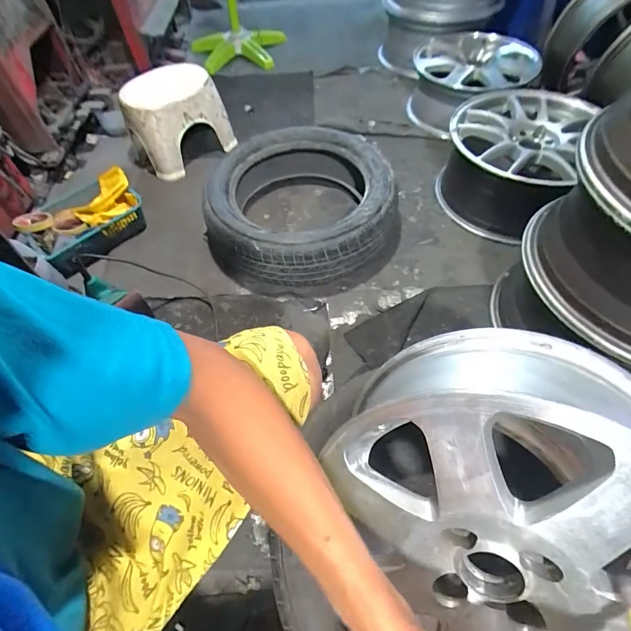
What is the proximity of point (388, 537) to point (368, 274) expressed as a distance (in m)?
0.715

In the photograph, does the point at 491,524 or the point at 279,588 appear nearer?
the point at 491,524

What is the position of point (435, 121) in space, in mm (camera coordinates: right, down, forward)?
(441, -715, 1416)

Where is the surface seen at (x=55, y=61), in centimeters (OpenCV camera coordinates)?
(-102.3, -99.9, 151.0)

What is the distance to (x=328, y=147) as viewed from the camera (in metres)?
1.154

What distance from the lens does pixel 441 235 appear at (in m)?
1.071

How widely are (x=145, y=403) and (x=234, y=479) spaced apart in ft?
0.306

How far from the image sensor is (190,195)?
1.250m

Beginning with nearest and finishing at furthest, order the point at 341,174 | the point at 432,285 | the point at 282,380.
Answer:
the point at 282,380 → the point at 432,285 → the point at 341,174

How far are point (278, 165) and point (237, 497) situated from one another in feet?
3.528

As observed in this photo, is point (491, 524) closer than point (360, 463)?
Yes

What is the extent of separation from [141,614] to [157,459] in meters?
0.142

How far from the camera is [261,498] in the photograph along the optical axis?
28.2cm

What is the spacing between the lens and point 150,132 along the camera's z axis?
122.1 centimetres

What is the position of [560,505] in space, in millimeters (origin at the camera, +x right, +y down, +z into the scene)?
(208, 162, 327)

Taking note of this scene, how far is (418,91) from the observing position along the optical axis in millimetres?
1383

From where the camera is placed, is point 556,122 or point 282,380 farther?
point 556,122

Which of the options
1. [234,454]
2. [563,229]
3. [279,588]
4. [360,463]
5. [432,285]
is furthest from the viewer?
[432,285]

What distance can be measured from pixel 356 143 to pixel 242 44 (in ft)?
5.287

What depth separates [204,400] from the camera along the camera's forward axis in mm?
281

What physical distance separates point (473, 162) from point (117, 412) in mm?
958

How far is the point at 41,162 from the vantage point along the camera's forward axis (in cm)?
133.9

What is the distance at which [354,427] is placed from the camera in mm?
392
